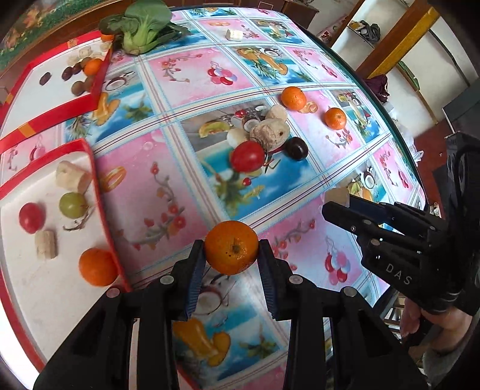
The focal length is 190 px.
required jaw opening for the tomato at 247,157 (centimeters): 3.5
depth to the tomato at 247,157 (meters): 0.172
